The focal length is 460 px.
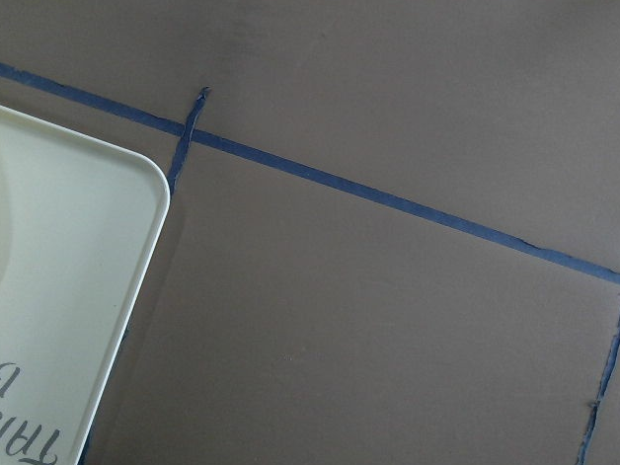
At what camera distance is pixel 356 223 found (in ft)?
1.232

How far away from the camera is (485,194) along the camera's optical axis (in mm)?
387

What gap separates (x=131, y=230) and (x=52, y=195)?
64 millimetres

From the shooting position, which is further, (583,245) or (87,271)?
(583,245)

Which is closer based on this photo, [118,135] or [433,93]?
[118,135]

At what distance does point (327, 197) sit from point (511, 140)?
16.5cm

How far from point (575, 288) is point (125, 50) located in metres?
0.419

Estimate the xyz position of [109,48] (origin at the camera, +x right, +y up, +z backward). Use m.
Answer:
(-0.156, 0.143, -0.357)

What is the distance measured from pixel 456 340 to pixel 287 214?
0.575ft

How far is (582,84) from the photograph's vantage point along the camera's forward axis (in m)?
0.397

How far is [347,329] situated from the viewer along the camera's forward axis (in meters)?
0.374

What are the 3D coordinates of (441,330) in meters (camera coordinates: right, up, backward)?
(0.110, -0.081, -0.381)

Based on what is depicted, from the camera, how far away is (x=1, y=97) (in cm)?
34.9

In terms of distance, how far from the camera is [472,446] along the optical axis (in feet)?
1.255

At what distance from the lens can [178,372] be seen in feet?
1.178

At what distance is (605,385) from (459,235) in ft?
0.609

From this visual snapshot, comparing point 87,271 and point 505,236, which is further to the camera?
point 505,236

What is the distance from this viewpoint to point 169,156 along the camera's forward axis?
36.1cm

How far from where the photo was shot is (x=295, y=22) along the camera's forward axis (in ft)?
1.221

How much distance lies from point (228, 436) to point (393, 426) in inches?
5.27

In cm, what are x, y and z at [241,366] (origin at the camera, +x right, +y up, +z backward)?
(-5.5, -10.7, -36.4)
